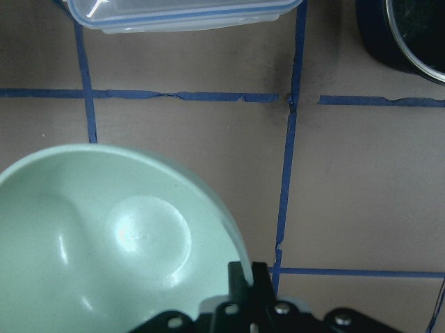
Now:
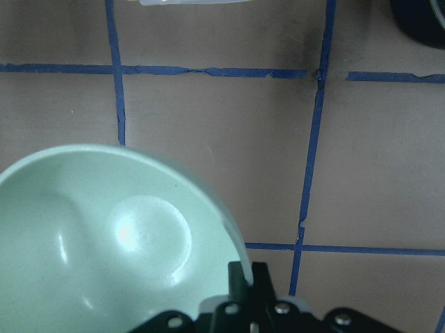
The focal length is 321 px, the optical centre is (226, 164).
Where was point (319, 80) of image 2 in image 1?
[291, 103]
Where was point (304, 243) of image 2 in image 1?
[282, 265]
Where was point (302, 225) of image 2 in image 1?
[279, 247]
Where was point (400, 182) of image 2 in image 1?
[376, 204]
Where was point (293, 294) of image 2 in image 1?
hidden
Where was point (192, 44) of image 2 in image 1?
[163, 68]
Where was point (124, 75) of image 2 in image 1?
[95, 99]
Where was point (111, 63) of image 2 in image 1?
[82, 87]
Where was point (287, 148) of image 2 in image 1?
[261, 171]
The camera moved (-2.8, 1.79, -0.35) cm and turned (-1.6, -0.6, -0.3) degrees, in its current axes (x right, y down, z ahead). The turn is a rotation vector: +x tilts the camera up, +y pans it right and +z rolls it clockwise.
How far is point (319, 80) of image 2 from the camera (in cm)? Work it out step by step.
Same point in image 1: (291, 103)
Lens distortion: small
With the camera's turn undone = (291, 103) rotated by (1.6, 0.6, 0.3) degrees = (295, 94)
Shift in x = 295 - 319 = -24 px
Pixels from centre = 295 - 226 = 69 px
Depth = (focal length × move right - pixels from centre × move ahead) / shift = (321 × (-2.8) - 69 × (-0.35)) / (-24) = (-898.8 - (-24.15)) / (-24) = -874.65 / (-24) = 36.4 cm
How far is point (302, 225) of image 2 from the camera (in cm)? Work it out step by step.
Same point in image 1: (279, 247)
Lens distortion: small
With the camera's turn undone = (279, 247) rotated by (1.6, 0.6, 0.3) degrees = (282, 238)
Shift in x = 282 - 302 = -20 px
Pixels from centre = 282 - 226 = 56 px
Depth = (focal length × move right - pixels from centre × move ahead) / shift = (321 × (-2.8) - 56 × (-0.35)) / (-20) = (-898.8 - (-19.6)) / (-20) = -879.2 / (-20) = 44.0 cm
